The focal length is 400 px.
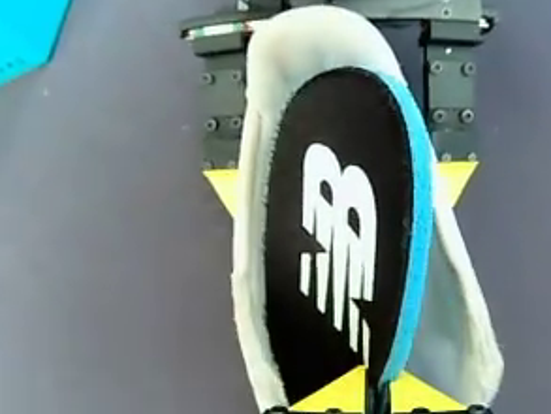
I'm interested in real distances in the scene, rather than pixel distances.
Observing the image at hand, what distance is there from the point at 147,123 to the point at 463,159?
0.642 feet

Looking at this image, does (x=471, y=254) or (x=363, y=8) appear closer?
(x=363, y=8)

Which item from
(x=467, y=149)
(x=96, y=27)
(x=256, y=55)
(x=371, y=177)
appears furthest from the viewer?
(x=96, y=27)

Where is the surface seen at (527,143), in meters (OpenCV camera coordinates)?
(0.144, -0.039, 0.196)

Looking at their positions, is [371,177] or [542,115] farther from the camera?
[542,115]

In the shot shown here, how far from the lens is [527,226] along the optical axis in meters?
0.186

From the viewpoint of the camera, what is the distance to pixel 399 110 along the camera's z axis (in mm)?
96

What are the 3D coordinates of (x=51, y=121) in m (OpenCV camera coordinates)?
(-0.182, -0.066, 0.276)

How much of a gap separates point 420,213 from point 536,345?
15.1cm

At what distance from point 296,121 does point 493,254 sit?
13.5 centimetres

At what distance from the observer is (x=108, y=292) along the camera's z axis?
9.18 inches

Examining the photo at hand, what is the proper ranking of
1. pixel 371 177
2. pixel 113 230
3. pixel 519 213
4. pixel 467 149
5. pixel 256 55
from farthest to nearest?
pixel 113 230 > pixel 519 213 > pixel 467 149 > pixel 256 55 > pixel 371 177

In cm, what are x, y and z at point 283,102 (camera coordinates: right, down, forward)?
(0.2, -3.5, 13.2)

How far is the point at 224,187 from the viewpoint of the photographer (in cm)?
17.2

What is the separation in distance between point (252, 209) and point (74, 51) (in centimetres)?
26.0

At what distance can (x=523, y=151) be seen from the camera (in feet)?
0.641

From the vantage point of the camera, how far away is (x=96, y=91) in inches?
10.64

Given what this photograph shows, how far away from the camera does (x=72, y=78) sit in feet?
0.923

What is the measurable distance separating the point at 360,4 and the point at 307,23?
40 mm

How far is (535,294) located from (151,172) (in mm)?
237

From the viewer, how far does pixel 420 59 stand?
8.72 inches

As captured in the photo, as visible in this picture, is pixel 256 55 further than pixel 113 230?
No

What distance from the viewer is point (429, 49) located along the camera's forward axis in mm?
145
